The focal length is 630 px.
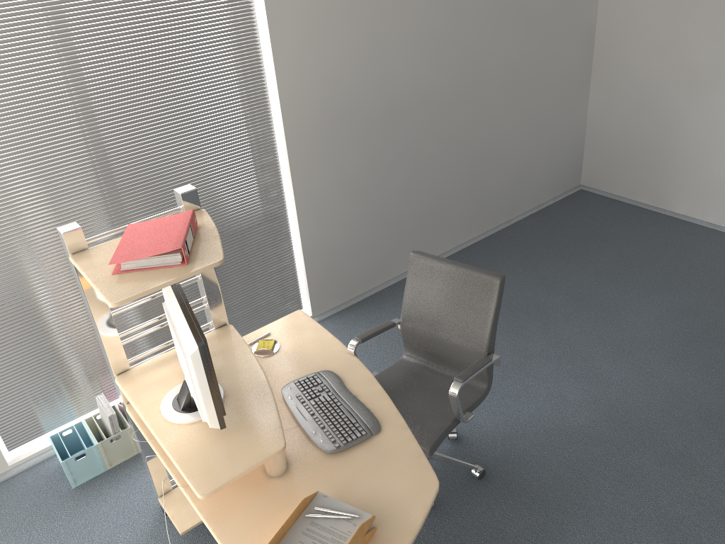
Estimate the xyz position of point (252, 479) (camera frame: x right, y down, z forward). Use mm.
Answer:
(-402, 760, 2295)

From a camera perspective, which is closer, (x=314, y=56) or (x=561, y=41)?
(x=314, y=56)

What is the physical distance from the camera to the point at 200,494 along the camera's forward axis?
2.06 m

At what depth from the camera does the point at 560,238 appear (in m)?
5.15

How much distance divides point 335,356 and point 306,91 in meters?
1.70

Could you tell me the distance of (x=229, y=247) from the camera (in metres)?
3.86

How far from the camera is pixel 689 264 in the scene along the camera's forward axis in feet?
15.2

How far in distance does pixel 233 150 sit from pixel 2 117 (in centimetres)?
119

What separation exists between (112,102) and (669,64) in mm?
4106

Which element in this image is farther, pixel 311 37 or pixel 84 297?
pixel 311 37

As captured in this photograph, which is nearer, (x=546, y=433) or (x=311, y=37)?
(x=546, y=433)

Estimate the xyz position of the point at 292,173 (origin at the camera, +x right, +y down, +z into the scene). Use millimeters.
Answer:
(-430, -605, 3873)

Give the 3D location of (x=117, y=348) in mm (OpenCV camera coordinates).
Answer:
(-1013, 315, 2601)

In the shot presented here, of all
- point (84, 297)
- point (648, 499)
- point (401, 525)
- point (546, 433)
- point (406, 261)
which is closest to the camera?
point (401, 525)

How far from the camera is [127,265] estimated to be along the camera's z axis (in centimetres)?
219

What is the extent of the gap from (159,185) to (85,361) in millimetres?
1082

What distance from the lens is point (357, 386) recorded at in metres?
2.69

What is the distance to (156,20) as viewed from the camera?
312 centimetres

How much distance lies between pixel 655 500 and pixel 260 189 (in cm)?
270

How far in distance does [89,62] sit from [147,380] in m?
1.56

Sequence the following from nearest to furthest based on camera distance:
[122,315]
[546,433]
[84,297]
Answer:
[84,297], [546,433], [122,315]

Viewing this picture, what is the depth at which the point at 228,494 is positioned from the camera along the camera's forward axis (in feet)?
7.37

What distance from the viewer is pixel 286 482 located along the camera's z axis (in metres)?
2.27
